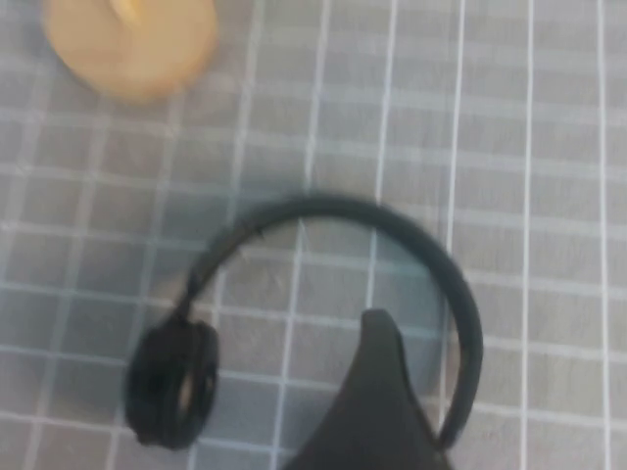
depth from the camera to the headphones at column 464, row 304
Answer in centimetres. It's about 42.0 centimetres away.
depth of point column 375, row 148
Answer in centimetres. It's about 47.8 centimetres away.
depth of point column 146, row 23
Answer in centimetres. It's about 47.9 centimetres away.
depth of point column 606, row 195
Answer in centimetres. It's about 46.7 centimetres away.
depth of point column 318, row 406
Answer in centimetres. It's about 42.8 centimetres away.
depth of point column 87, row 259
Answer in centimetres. It's about 45.8 centimetres away.
